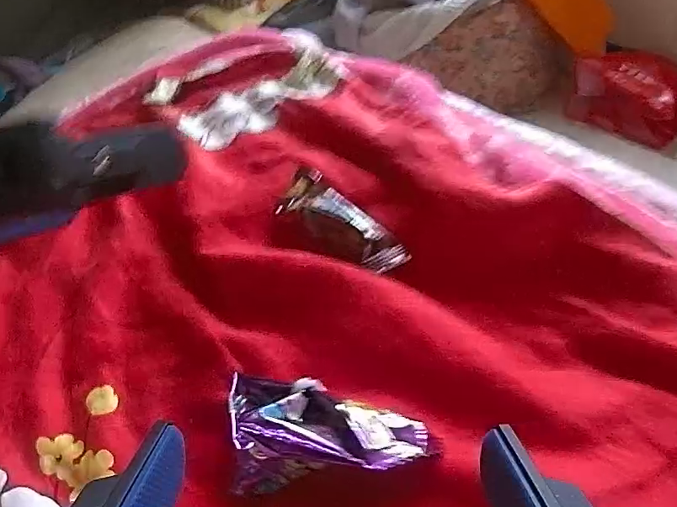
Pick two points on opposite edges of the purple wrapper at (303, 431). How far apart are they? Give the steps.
Real size ~ 6.3 cm
Endpoints: (231, 435), (424, 425)
Apparent size = sqrt((424 - 231)**2 + (435 - 425)**2) = 193 px
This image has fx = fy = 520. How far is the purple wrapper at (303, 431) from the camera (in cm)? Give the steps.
Distance = focal length * real size / apparent size = 520 * 6.3 / 193 = 17.0 cm
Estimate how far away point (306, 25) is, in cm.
140.8
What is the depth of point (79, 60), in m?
1.31
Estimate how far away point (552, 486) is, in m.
0.09
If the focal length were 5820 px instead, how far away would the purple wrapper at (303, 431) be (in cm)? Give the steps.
Distance = focal length * real size / apparent size = 5820 * 6.3 / 193 = 190.0 cm
